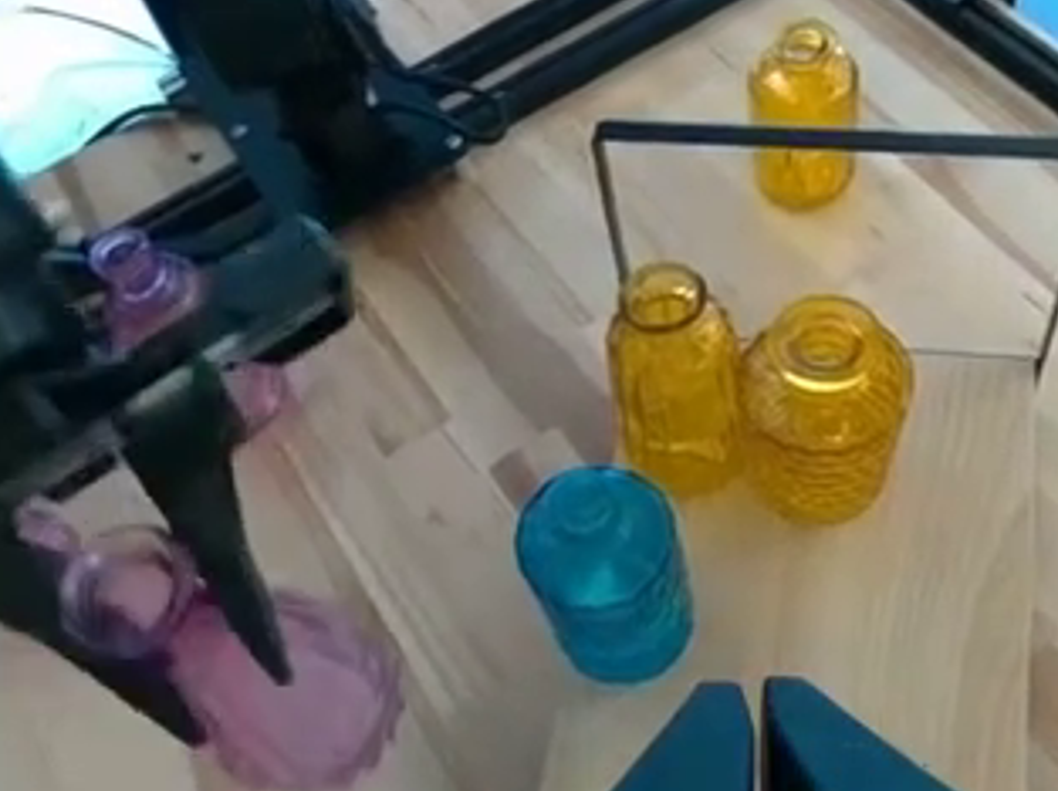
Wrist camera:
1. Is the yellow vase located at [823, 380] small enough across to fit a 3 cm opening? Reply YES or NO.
NO.
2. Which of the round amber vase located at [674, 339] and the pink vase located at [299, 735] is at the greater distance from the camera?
the round amber vase
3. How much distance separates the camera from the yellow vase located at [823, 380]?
42.5 cm from the camera.
